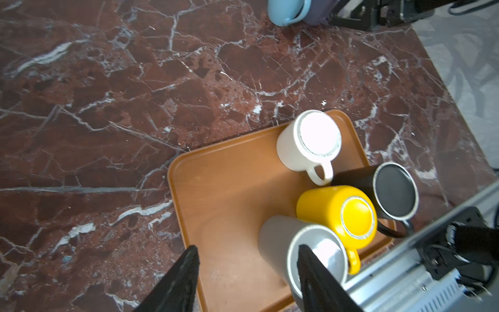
If this photo were flipped vertically, would the round grey ceramic mug @ (284, 232) appear on the left or right side of the gripper? right
If you stood in front of the camera looking at it, would the yellow ceramic mug @ (338, 207) be on your right? no
